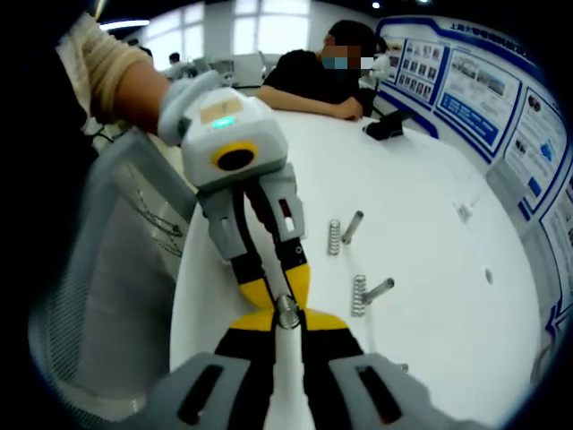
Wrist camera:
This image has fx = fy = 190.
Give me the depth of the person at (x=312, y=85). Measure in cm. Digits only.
56.4
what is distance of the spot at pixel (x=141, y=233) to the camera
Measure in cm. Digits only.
22.6
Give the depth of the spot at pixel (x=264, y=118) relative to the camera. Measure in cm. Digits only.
9.2
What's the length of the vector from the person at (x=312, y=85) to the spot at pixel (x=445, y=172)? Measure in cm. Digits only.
56.4
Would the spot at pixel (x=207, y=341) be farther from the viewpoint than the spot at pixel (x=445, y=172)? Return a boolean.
false
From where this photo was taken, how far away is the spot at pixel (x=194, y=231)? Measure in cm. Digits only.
24.8
